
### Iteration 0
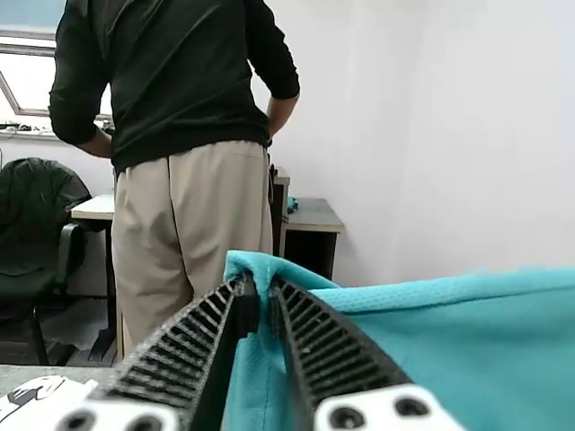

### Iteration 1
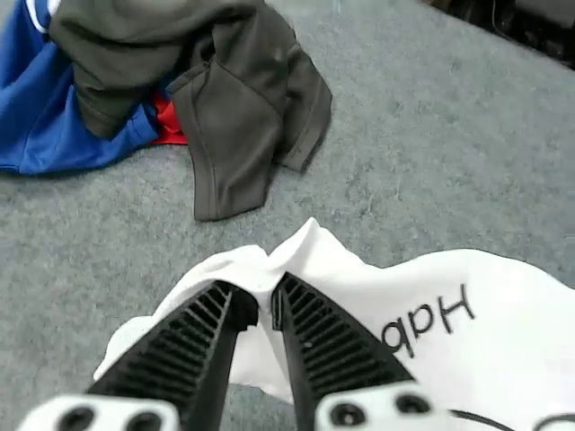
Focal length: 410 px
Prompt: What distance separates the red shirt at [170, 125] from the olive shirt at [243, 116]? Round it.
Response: roughly 7 cm

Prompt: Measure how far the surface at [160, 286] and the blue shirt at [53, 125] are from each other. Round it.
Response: roughly 15 cm

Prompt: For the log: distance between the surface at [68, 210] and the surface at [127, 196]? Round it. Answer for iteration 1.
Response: roughly 5 cm

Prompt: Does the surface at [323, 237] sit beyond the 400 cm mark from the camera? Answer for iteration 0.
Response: no

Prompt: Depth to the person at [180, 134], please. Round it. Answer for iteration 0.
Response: roughly 82 cm

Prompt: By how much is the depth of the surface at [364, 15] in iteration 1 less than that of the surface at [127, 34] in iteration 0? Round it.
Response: 35 cm

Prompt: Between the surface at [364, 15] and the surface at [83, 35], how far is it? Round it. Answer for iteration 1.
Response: roughly 30 cm

